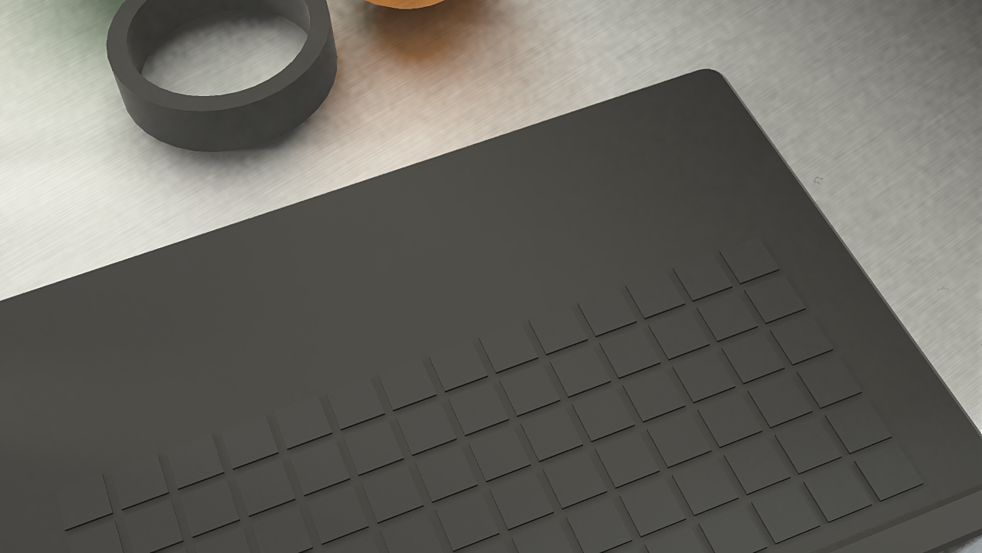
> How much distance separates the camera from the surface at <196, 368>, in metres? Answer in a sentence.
I'd say 0.498m.
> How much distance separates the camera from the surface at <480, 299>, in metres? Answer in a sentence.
I'd say 0.511m.
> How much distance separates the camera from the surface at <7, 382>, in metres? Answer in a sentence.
I'd say 0.498m.
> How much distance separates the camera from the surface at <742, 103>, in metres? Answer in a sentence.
I'd say 0.563m.
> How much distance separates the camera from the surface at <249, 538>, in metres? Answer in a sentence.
I'd say 0.458m.
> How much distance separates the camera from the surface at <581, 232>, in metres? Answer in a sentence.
I'd say 0.527m.
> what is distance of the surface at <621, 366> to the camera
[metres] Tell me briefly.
Roughly 0.490m.
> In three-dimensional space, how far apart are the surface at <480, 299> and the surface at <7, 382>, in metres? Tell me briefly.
approx 0.170m
